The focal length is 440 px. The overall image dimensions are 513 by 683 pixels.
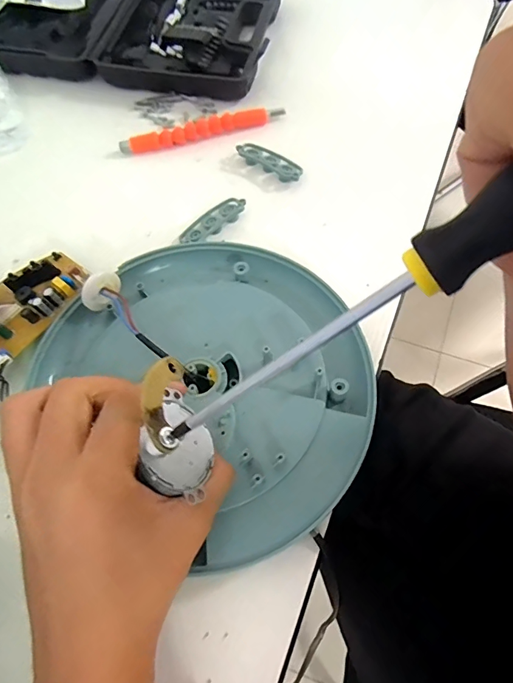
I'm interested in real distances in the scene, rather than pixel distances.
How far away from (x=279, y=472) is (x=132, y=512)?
10.6 centimetres

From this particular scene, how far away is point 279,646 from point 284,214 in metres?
0.34

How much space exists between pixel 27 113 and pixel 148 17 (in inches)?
7.08

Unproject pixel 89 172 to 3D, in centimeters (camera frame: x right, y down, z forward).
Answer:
(-16.1, -16.4, 44.2)

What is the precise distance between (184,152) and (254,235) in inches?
4.81

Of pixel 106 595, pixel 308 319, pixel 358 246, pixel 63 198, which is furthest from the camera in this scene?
pixel 63 198

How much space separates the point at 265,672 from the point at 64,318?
276 millimetres

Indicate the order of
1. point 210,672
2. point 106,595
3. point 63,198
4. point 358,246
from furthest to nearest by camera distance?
point 63,198 > point 358,246 > point 210,672 > point 106,595

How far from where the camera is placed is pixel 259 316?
1.099ft

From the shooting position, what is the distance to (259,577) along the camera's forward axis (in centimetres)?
27.4

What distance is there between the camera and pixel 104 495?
0.19 meters

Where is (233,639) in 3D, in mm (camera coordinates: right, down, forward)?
(-14, 181, 261)

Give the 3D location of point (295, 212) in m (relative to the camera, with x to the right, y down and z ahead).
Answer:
(0.037, -0.120, 0.411)

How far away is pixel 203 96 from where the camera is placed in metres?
0.48

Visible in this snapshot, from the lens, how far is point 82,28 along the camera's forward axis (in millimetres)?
533

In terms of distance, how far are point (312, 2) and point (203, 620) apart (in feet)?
2.31

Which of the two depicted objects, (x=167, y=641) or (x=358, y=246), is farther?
(x=358, y=246)

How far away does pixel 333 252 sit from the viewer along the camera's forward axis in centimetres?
38.7

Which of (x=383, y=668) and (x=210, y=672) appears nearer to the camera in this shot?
(x=210, y=672)

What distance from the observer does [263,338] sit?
1.065 ft

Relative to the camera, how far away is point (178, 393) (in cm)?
25.0

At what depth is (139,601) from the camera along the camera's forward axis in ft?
0.65

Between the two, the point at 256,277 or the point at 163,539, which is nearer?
the point at 163,539
